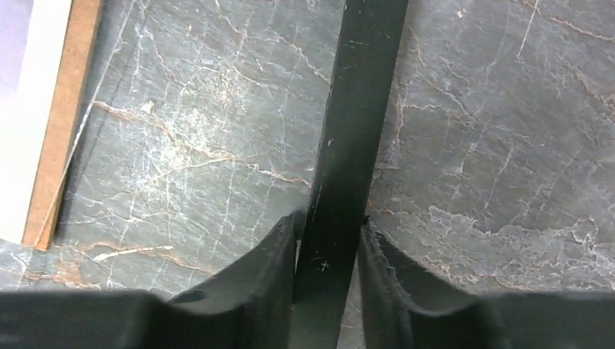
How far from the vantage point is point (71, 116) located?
15.1 cm

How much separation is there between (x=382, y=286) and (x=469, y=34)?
0.108m

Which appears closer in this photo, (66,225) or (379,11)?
(379,11)

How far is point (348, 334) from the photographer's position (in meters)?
0.159

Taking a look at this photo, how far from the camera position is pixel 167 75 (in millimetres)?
148

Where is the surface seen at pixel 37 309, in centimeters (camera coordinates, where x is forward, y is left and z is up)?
(3.4, 2.3, -1.2)

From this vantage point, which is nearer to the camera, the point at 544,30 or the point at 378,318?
the point at 378,318

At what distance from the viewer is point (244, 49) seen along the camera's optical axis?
14.5cm

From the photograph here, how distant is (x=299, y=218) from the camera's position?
15.3 centimetres

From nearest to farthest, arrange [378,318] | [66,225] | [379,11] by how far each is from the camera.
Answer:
[378,318], [379,11], [66,225]

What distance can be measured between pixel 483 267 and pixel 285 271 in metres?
0.093

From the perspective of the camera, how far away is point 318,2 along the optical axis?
0.141 m

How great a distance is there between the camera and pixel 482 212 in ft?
0.488

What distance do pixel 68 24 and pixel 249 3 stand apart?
0.068 metres

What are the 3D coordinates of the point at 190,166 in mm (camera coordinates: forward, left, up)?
(153, 46, 3)

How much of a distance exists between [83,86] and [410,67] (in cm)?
12.5

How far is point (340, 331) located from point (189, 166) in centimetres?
9.2

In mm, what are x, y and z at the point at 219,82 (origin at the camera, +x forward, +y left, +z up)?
(147, 33, 35)

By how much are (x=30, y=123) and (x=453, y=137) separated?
163mm

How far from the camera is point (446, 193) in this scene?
14.9cm

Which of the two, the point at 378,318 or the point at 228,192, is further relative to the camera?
the point at 228,192

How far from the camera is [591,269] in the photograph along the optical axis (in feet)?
0.491

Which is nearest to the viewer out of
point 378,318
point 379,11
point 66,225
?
point 378,318
